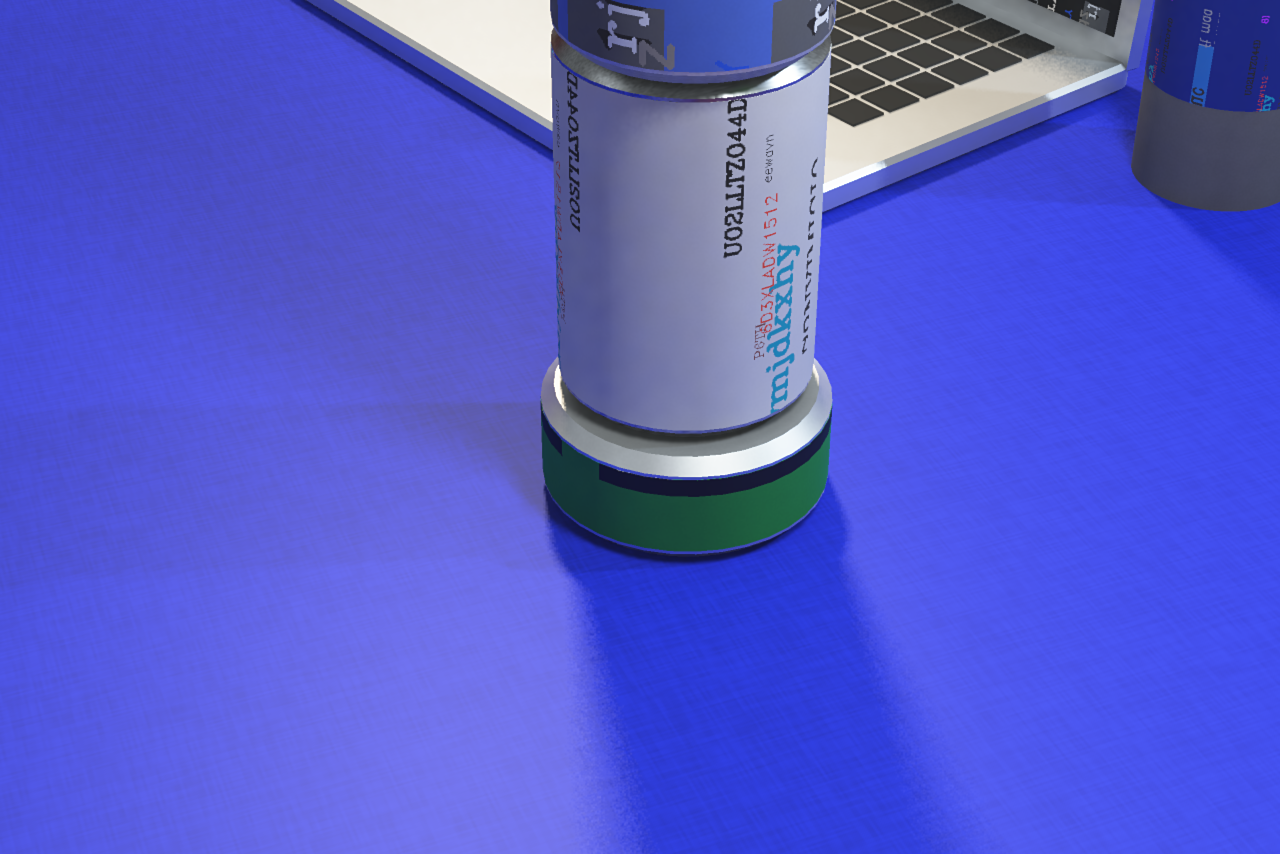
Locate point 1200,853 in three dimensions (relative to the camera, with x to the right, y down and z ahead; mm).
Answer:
(135, 103, 518)

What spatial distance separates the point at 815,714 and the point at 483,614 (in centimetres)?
9.7

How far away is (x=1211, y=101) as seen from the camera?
2.480 ft

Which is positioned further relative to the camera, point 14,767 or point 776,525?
point 776,525

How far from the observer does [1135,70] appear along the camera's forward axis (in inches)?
34.43

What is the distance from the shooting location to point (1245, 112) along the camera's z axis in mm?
755

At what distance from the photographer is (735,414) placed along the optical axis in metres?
0.594

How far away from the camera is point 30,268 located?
0.744m

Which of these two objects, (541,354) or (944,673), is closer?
(944,673)

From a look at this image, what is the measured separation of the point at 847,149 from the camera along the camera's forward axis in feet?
2.597

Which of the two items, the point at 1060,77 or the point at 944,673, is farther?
the point at 1060,77

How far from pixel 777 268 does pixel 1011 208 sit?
9.10 inches

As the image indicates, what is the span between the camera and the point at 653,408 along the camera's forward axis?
1.938 feet

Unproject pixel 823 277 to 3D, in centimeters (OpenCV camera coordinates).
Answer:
(6.3, -5.2, 74.0)

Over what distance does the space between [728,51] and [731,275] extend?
0.218ft

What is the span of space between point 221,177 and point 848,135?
0.234 m

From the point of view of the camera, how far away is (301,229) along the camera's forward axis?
767 millimetres

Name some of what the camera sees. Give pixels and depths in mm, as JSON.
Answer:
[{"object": "can", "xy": [687, 241], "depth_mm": 559}]
